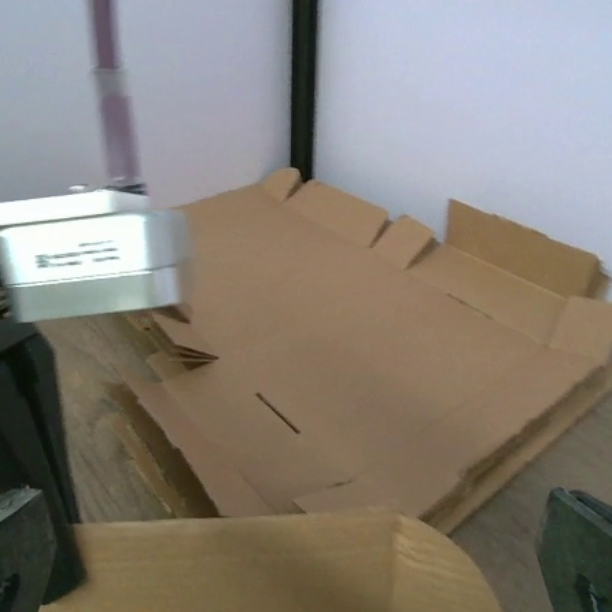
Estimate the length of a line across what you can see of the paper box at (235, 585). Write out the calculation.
Physical size ≈ 13.0 cm
Edges: (85, 585), (486, 585)
Apparent size = 486 − 85 = 401 px
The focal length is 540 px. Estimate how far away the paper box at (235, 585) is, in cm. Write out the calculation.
Distance = focal length × physical size / apparent size = 540 × 13.0 / 401 = 17.5 cm
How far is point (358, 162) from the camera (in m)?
0.741
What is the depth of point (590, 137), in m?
0.488
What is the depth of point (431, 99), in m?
0.608
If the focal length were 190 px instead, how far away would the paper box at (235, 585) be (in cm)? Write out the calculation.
Distance = focal length × physical size / apparent size = 190 × 13.0 / 401 = 6.2 cm
